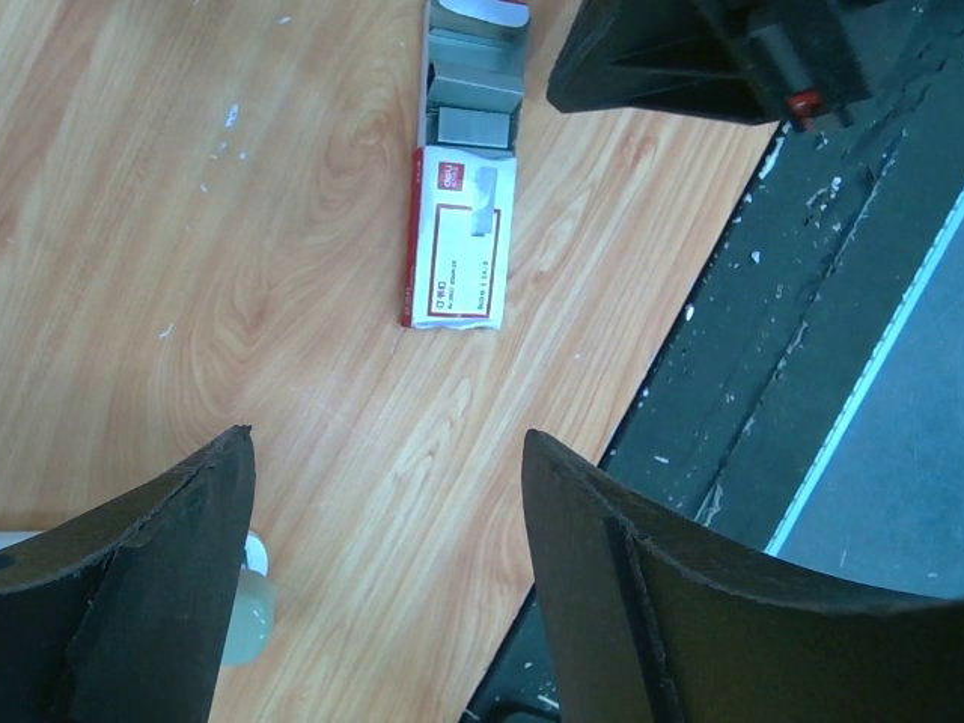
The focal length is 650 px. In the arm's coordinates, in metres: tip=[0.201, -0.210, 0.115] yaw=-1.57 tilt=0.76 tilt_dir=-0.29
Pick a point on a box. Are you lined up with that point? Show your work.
Box: pixel (476, 29)
Going straight down, the gripper lands at: (312, 364)
Error right in the image ~ 0.060 m
Error up in the image ~ 0.125 m
Image right, in the arm's axes = (cos(yaw), sin(yaw)) = (cos(-1.57), sin(-1.57)) = (0.001, -1.000)
Image up, in the arm's axes = (-sin(yaw), cos(yaw)) = (1.000, 0.001)
Move = error right * image right + error up * image up = 0.060 * (0.001, -1.000) + 0.125 * (1.000, 0.001) = (0.125, -0.060) m
New position = tip + move = (0.201, -0.210) + (0.125, -0.060) = (0.326, -0.270) m
Length of the move = sqrt(0.125**2 + (-0.060)**2) = 0.139 m
Lined up (within 0.02 m)? 0.139 >= 0.02, so no
